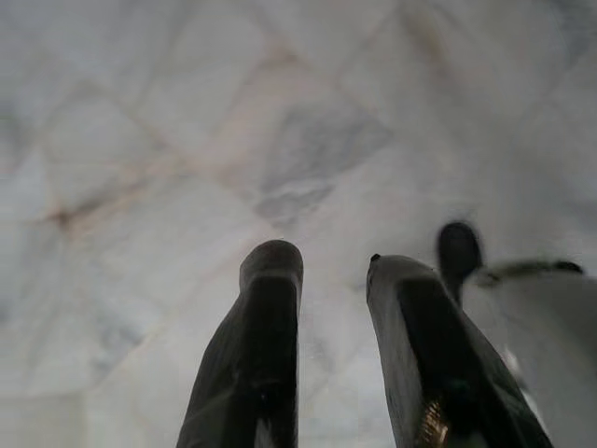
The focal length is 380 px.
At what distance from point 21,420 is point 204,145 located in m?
0.654

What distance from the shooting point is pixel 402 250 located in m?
0.630

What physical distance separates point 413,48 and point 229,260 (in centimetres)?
47.6

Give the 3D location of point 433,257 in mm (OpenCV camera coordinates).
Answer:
(221, 56, 627)

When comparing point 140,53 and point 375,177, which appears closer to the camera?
point 375,177

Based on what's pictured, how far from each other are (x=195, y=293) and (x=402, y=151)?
0.430 meters

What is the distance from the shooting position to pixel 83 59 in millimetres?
836

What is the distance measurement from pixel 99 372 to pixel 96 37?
0.716 meters

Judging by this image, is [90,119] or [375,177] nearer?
[375,177]

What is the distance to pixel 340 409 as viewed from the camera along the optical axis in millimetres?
642

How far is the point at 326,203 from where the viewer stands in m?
0.639

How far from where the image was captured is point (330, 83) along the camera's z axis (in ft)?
2.084

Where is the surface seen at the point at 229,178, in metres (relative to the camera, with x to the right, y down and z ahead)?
(-0.123, -0.078, 0.650)

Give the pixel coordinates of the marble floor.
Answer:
(187,140)

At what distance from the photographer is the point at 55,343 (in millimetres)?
704

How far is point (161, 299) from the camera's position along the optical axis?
2.158ft

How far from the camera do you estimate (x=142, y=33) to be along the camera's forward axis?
81.1cm

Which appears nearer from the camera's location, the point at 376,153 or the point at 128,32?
the point at 376,153
